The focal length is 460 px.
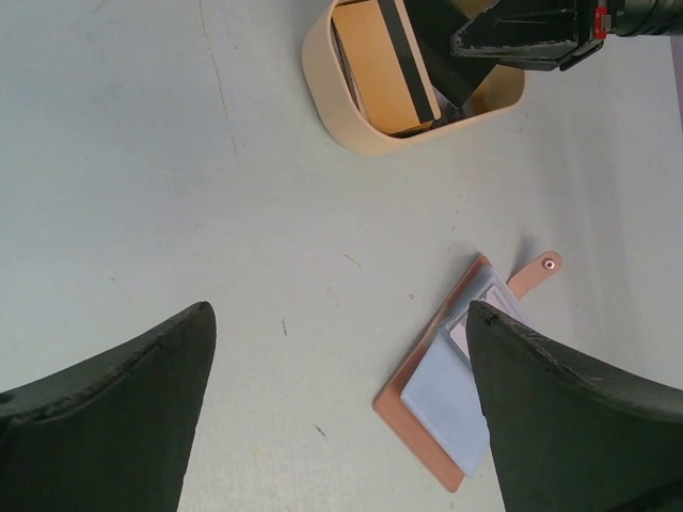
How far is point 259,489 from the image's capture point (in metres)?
0.267

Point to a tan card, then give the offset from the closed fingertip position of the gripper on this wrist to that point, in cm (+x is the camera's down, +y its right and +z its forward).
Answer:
(383,59), offset (-14.8, 2.8, 15.1)

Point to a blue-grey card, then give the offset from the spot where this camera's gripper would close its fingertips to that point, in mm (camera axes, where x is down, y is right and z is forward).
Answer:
(445, 400), offset (89, 77, 189)

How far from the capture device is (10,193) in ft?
0.719

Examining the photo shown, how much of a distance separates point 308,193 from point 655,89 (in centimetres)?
56.4

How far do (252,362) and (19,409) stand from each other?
8.27 inches

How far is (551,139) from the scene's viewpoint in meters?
0.461

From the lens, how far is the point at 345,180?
32.2 cm

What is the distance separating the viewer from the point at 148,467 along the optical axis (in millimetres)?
100

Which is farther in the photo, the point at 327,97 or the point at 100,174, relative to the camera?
the point at 327,97

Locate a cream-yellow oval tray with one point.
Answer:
(337,107)

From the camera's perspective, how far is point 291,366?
0.286 m

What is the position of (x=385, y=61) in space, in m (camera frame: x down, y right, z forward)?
(-0.128, 0.029, 0.301)

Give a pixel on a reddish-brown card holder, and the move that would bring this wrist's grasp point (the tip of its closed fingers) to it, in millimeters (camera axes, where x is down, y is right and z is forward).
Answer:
(529, 275), offset (-1, 169, 259)

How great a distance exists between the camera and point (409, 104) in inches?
12.07

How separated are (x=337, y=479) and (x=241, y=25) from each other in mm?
299

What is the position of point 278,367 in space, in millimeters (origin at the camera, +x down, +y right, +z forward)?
(68, -39, 281)

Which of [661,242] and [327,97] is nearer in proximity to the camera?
[327,97]

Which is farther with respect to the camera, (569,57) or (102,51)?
(569,57)

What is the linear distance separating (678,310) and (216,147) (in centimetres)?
59.7

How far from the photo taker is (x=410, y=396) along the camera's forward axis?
1.066 ft
